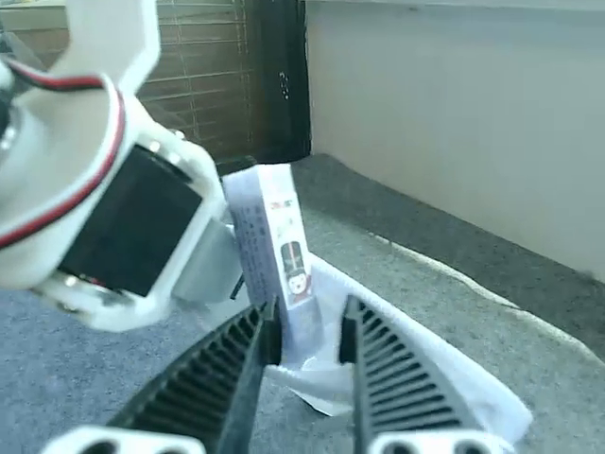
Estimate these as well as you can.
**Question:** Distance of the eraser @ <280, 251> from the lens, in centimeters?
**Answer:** Roughly 13.4 cm

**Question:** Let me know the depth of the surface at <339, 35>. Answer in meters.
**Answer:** Roughly 0.566 m

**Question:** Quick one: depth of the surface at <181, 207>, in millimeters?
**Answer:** Roughly 104 mm

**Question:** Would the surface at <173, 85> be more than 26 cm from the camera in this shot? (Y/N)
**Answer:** Y

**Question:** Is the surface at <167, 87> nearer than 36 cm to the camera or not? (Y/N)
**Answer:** N

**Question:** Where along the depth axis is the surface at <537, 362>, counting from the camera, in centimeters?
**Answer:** Roughly 32.9 cm

